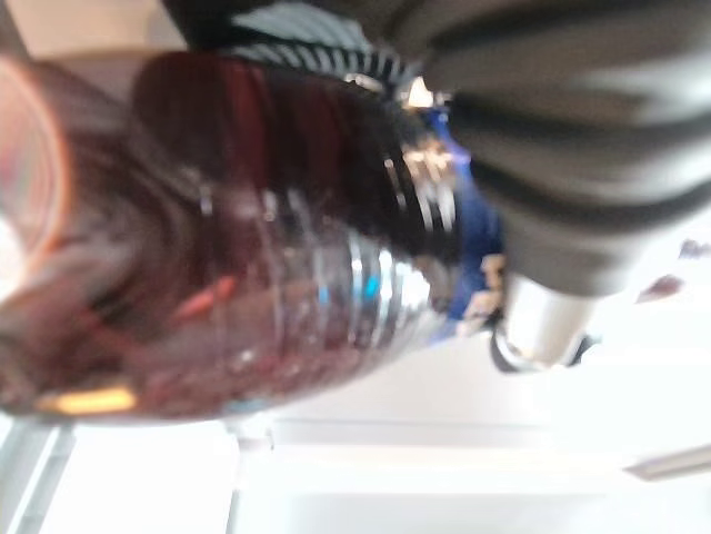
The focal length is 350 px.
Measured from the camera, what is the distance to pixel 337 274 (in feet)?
0.211

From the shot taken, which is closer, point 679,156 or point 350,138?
point 679,156

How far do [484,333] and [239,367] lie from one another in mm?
67

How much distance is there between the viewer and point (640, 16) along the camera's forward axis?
0.118 ft

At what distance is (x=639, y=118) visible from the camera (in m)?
0.043

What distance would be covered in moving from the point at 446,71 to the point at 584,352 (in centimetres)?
8.7

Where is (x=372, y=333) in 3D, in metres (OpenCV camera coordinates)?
(0.002, 0.010, 0.074)

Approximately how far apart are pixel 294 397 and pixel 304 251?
33mm

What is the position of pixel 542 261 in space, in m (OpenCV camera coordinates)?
(0.035, -0.005, 0.068)

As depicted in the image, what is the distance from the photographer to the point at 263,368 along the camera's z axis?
0.207 ft

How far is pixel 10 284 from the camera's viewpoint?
0.160 feet

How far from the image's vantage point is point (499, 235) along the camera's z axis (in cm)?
8.1

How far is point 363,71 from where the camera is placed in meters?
0.078

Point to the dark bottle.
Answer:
(223,246)

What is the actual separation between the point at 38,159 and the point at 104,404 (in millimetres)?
37

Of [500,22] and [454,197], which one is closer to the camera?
[500,22]

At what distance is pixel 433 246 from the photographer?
7.6 centimetres
